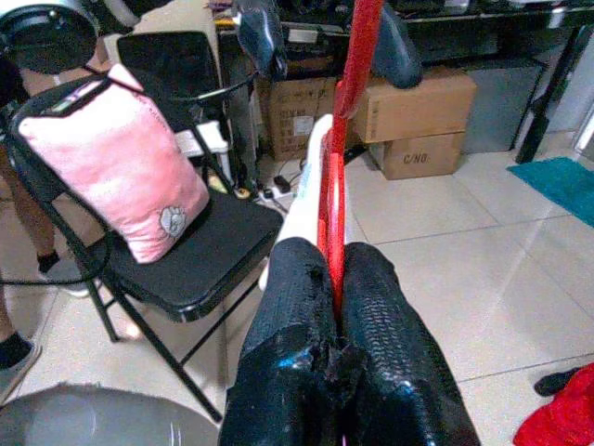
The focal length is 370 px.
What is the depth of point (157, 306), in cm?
77.7
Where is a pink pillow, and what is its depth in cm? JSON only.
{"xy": [114, 150], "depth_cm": 73.6}
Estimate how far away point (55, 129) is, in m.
0.693
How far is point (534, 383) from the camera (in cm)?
92.9
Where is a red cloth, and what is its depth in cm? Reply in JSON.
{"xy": [561, 423], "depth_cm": 81.2}
